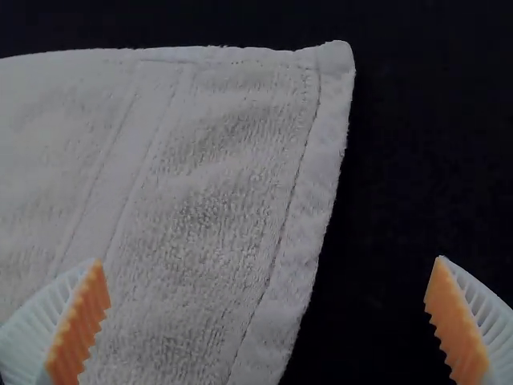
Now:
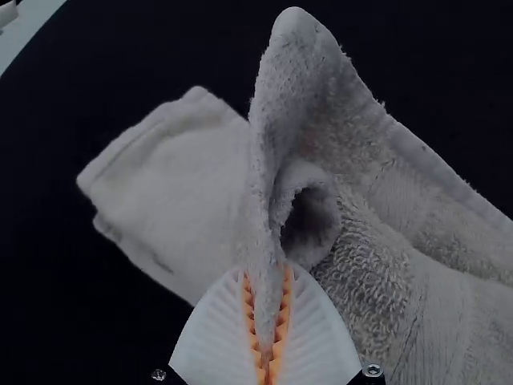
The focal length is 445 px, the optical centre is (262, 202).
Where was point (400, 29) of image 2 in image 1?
out of view
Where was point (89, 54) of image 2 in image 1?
out of view
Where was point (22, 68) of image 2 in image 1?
out of view
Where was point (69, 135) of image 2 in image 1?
out of view
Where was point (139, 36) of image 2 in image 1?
out of view
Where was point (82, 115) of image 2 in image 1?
out of view
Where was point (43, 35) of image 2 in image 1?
out of view
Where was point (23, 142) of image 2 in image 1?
out of view
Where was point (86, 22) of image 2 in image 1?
out of view
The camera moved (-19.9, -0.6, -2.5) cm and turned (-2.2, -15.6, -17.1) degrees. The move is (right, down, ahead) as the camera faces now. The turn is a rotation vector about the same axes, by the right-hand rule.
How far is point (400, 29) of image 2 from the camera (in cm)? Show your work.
Match in image 1: out of view, so can't triangulate
Depth ≈ 29.2 cm
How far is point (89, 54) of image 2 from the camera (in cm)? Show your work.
Match in image 1: out of view, so can't triangulate
Depth ≈ 40.1 cm
